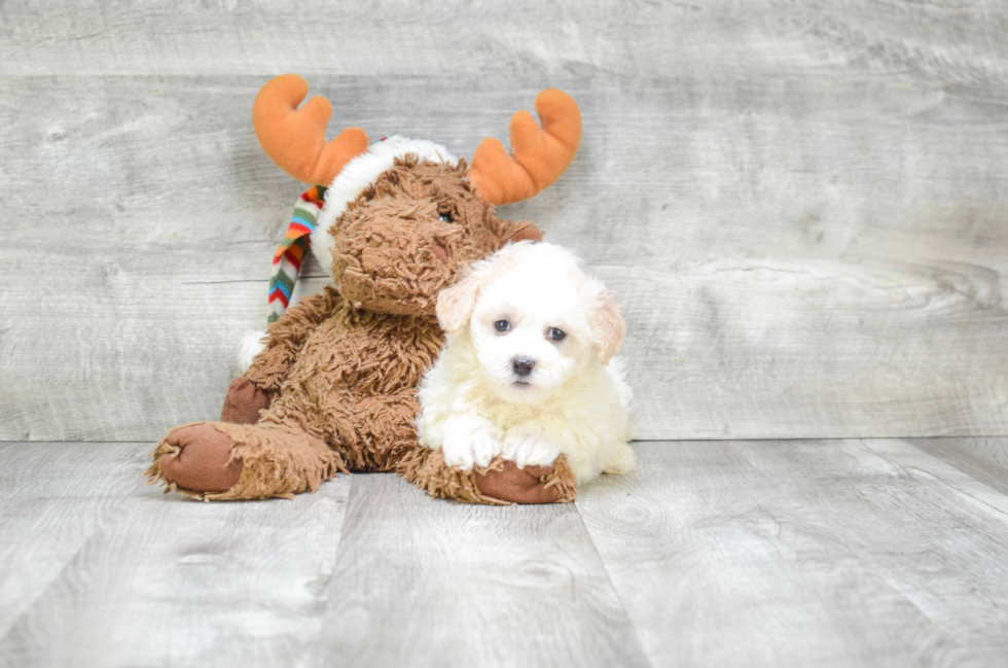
> Is the white puppy's width under 20 centimetres? Answer yes or no.
yes
> In the real world, how wide is the brown plush toy @ column 369, row 309? Answer in centimetres. Round it. Answer in a sentence.
It's about 29 centimetres across.
> The brown plush toy @ column 369, row 309 to the white puppy @ column 528, row 366, how far? Answer in centimetres. Round it. Tell me briefly.
16 centimetres
> How far back from the lens is the white puppy? Answer in centimetres. Round it. Answer in a sentence.
I'd estimate 84 centimetres.
